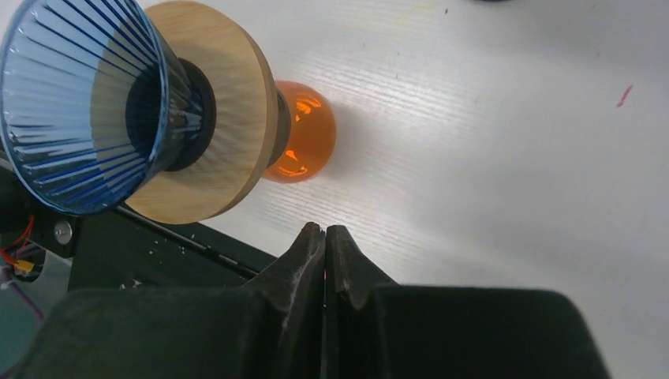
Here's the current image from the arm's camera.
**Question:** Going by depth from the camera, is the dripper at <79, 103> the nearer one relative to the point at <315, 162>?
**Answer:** Yes.

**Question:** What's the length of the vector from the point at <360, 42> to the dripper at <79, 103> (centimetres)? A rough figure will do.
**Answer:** Around 21 centimetres.

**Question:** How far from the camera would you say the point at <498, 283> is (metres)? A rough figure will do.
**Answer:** Around 0.27 metres.

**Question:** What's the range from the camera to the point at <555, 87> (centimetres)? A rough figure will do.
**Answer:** Around 25 centimetres.

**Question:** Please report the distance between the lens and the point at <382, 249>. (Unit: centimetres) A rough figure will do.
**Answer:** Around 29 centimetres.

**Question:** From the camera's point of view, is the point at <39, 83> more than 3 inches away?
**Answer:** Yes.

